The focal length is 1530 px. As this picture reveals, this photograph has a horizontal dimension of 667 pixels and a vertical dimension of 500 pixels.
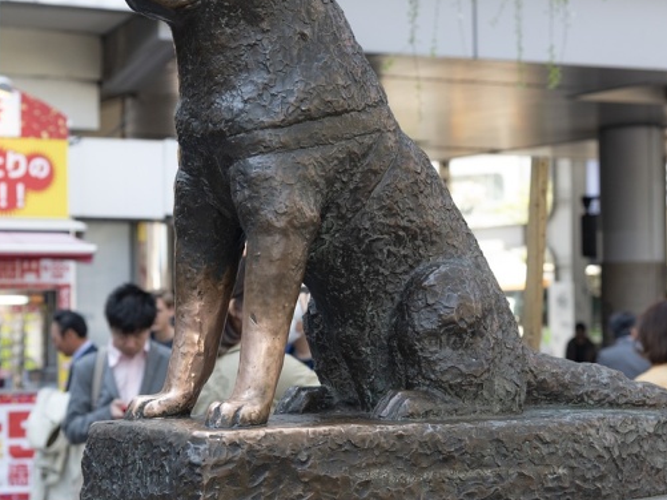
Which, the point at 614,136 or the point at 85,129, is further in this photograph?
the point at 614,136

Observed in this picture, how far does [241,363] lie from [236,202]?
1.11 feet

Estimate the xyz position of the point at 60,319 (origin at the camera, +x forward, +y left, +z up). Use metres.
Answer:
(8.86, 1.58, -0.40)

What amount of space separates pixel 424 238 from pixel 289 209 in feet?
1.37

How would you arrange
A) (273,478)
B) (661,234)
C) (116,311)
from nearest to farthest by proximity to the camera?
(273,478)
(116,311)
(661,234)

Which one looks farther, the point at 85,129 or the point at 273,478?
the point at 85,129

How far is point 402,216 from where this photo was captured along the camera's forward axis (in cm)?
341

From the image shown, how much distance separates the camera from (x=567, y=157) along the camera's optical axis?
77.7 feet

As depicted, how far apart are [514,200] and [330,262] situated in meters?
29.5

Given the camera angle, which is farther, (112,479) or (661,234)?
(661,234)

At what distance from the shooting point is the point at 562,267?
3235 centimetres

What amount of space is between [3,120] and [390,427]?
10.0 meters

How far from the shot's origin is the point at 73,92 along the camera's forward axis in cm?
1621

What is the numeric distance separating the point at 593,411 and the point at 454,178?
30.3 meters

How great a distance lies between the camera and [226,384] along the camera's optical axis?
17.4 feet

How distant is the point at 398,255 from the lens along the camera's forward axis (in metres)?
3.42

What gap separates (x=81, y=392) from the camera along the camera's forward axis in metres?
7.27

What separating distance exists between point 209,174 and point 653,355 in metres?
3.52

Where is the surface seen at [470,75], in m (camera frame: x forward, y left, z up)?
(15.05, -1.35, 1.73)

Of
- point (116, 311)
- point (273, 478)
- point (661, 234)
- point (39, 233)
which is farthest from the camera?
point (661, 234)

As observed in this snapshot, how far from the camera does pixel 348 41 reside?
3.37 metres

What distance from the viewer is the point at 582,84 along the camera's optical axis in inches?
615

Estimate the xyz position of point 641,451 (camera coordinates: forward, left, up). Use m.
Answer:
(3.52, -0.71, -0.46)
